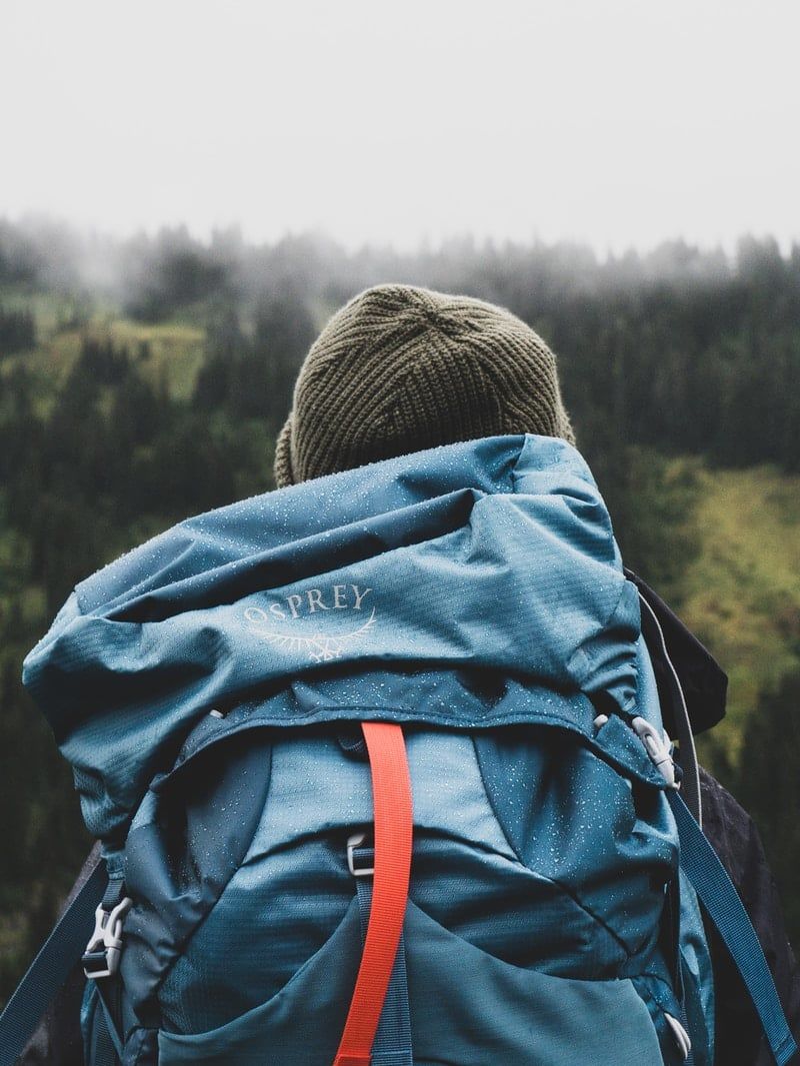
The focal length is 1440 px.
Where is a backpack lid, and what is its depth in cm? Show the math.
Position in the image: (344, 601)
Edge pixels: (28, 682), (612, 537)
Apparent span = √((612 - 28)² + (682 - 537)²) = 602 px
Actual span ≈ 34.3 cm
Depth = focal length · actual span / apparent span = 1440 · 34.3 / 602 = 82.0 cm
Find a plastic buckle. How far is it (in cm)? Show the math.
Position in the image: (106, 941)
Edge pixels: (93, 980), (126, 895)
Apparent span = √((126 - 93)² + (980 - 895)²) = 91 px
Actual span ≈ 4.9 cm
Depth = focal length · actual span / apparent span = 1440 · 4.9 / 91 = 77.5 cm
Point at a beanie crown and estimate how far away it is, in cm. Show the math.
Position in the image: (416, 383)
Edge pixels: (292, 409), (550, 353)
Apparent span = √((550 - 292)² + (409 - 353)²) = 264 px
Actual span ≈ 18.7 cm
Depth = focal length · actual span / apparent span = 1440 · 18.7 / 264 = 102.0 cm
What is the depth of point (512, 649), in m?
0.795
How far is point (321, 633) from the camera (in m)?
0.804
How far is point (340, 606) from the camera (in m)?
0.819
